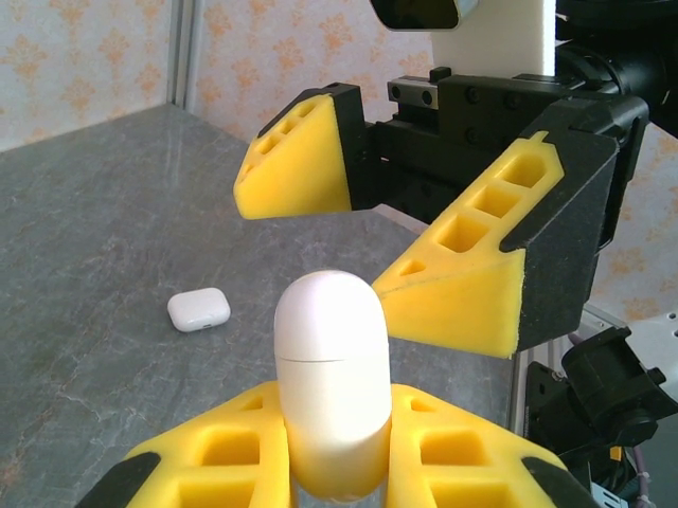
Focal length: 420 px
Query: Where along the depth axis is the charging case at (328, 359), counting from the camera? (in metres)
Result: Around 0.068 m
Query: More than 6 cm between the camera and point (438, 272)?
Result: Yes
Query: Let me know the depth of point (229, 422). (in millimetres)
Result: Around 70 mm
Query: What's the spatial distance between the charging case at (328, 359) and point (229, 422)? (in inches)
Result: Around 0.8 in
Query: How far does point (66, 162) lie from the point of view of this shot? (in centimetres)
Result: Around 55.7 cm
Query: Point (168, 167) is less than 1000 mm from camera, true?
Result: Yes
